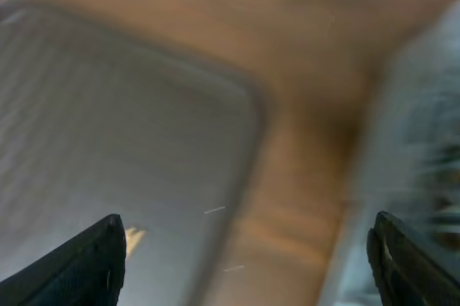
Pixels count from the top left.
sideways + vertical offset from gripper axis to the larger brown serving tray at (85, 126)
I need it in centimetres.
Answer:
You'd move 14.0 cm to the left and 5.5 cm down.
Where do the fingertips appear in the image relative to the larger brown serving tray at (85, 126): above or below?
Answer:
In the image, the fingertips are below the larger brown serving tray at (85, 126).
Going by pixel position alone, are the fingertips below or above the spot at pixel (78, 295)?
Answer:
In the 2D image, the fingertips are above the spot at pixel (78, 295).
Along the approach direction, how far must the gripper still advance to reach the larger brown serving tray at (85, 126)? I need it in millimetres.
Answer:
The larger brown serving tray at (85, 126): 192 mm.
